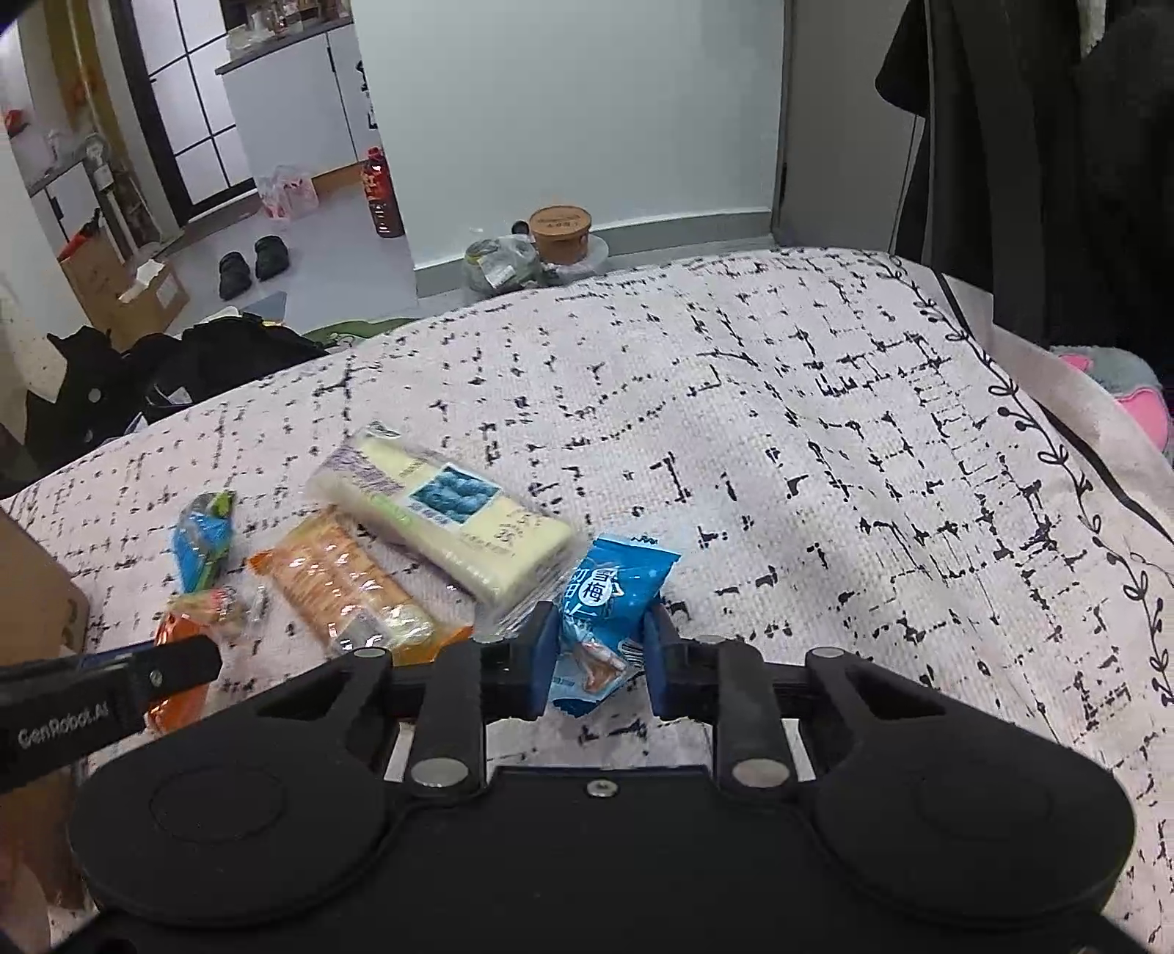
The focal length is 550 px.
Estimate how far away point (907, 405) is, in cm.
23.6
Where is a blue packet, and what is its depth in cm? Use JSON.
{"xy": [617, 581], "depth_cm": 14.0}
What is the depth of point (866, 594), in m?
0.170
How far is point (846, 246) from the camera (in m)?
1.035
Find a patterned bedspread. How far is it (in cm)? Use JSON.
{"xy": [850, 478], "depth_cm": 20.2}
